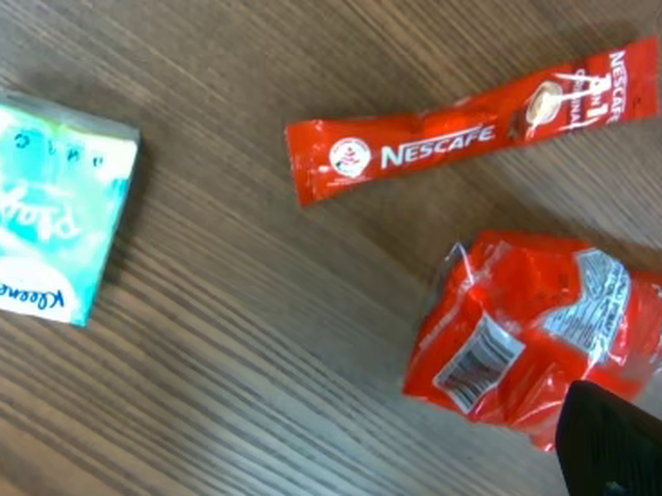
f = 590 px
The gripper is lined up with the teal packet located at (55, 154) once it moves 7cm left and 0cm up.
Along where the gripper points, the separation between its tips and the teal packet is 11cm.
